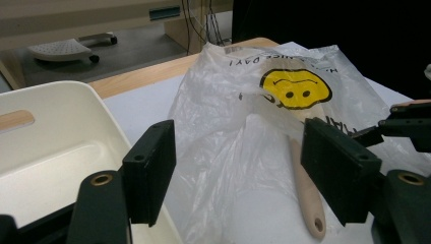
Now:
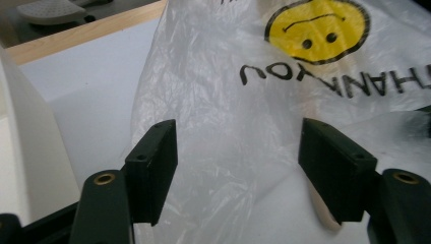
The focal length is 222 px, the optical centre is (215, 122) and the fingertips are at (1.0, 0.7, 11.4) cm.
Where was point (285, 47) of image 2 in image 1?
[273, 93]
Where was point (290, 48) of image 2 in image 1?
[277, 95]
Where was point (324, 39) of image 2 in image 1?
[301, 93]
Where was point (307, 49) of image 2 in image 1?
[289, 98]
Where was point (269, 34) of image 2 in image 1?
[263, 83]
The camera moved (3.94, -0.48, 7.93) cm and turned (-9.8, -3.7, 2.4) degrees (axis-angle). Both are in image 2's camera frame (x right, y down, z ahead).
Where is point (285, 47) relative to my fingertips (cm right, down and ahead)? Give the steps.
Same point in image 1: (273, 93)
Lens distortion: too large to triangulate
Estimated depth ≈ 27.2 cm
Right of the camera = (x - centre x) * depth / focal length = (285 - 215) * 27.2 / 222 = 8.6 cm
Down from the camera = (y - centre y) * depth / focal length = (47 - 122) * 27.2 / 222 = -9.2 cm
Offset = (right, down, depth) - fingertips = (8.6, -9.2, 27.2) - (1.0, 0.7, 11.4) = (7.6, -9.9, 15.8) cm
Would closing now pinch that exact spot? no
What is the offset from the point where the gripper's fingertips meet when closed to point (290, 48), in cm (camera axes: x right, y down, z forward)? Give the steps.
Same point in image 1: (277, 95)
Lens distortion: small
Corrected for the turn = (277, 95) rotated by (9.8, 3.7, -2.4) degrees = (293, 51)
Parallax in x = 293 - 290 = 3 px, too small to triangulate
Estimated depth ≈ 27.0 cm
Right of the camera = (x - centre x) * depth / focal length = (290 - 215) * 27.0 / 222 = 9.1 cm
Down from the camera = (y - centre y) * depth / focal length = (48 - 122) * 27.0 / 222 = -9.0 cm
Offset = (right, down, depth) - fingertips = (9.1, -9.0, 27.0) - (1.0, 0.7, 11.4) = (8.1, -9.7, 15.6) cm
Would closing now pinch that exact spot? no
